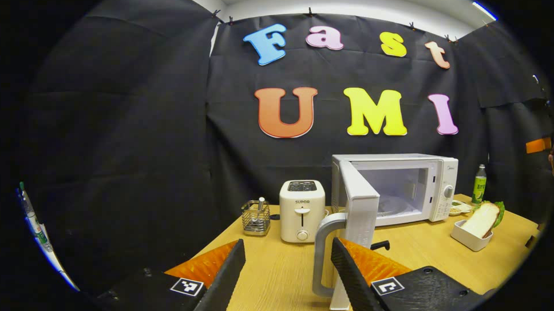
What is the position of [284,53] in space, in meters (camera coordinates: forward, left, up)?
(0.852, -0.030, 0.631)

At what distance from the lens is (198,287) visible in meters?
0.060

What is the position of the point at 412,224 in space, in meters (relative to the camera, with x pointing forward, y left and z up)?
(0.426, -0.431, -0.250)

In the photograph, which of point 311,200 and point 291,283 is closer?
point 291,283

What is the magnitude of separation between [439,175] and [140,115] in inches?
41.07

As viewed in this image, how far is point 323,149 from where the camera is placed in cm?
83.5

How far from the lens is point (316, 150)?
2.746 feet

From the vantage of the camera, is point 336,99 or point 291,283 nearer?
point 291,283

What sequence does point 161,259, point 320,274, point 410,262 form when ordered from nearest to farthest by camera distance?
point 320,274, point 410,262, point 161,259

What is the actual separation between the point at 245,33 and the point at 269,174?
37.70 inches

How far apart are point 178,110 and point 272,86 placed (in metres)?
0.469

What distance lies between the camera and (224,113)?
86.8 cm

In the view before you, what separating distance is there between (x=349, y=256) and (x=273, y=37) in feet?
3.754

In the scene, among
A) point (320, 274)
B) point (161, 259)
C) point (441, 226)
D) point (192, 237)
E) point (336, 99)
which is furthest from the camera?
point (336, 99)

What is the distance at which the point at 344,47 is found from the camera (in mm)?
814

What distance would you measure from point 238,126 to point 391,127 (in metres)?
0.768

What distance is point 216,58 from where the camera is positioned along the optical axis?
871 millimetres

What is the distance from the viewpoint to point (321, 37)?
826 mm

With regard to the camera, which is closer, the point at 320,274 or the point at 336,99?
the point at 320,274

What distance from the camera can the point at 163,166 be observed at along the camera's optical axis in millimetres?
644

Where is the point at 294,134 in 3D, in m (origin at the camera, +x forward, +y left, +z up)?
(0.849, -0.081, 0.115)

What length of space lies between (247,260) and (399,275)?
0.389 m

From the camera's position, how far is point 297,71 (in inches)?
33.49
